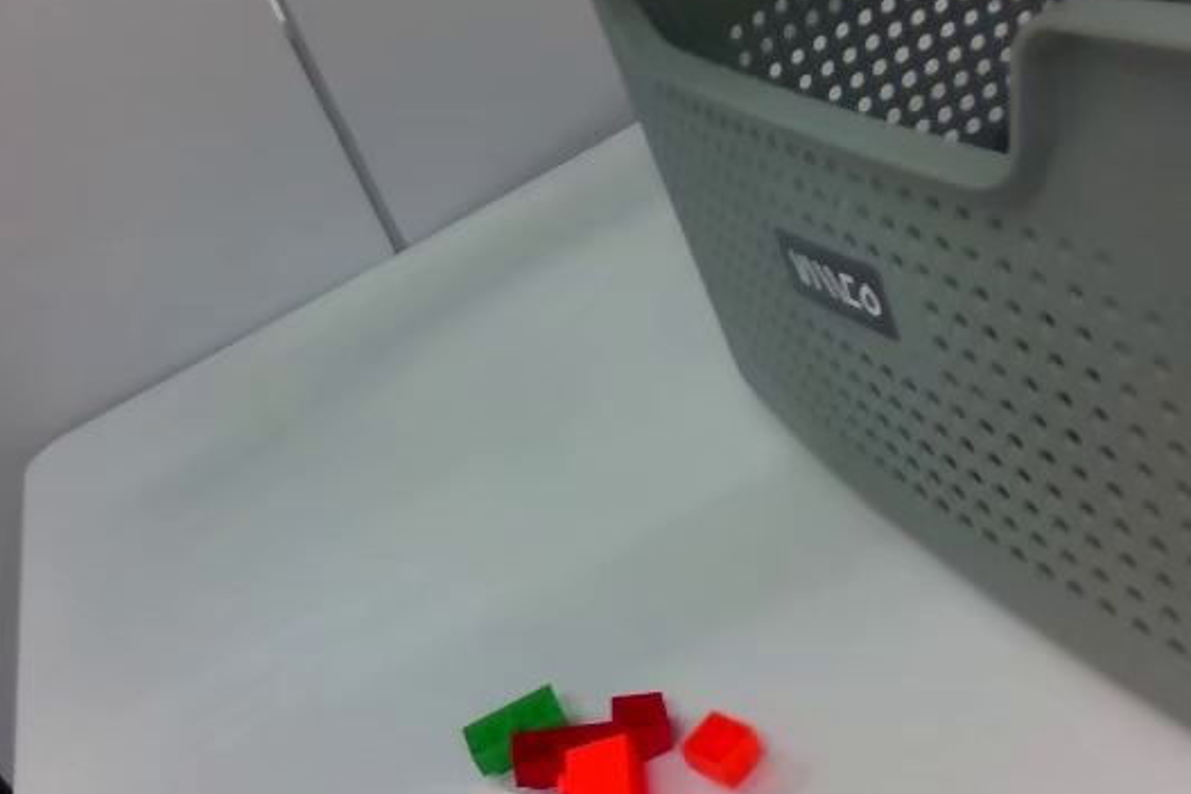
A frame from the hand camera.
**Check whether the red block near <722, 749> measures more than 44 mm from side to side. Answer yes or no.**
no

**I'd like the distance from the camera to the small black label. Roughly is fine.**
363 mm

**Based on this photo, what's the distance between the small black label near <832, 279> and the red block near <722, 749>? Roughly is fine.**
131 mm

